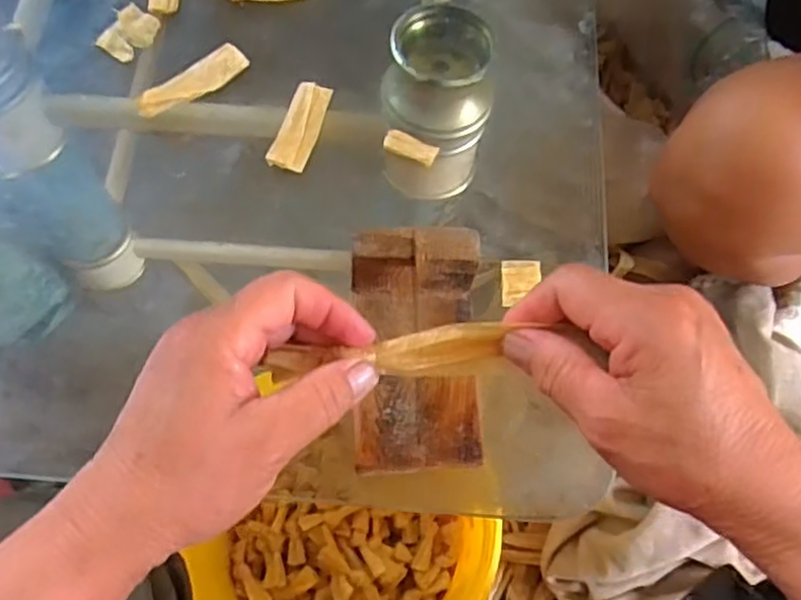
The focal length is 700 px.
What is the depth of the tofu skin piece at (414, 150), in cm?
42.1
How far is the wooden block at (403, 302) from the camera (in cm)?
33.4
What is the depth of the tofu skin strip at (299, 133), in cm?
42.2
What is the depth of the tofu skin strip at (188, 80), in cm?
42.9
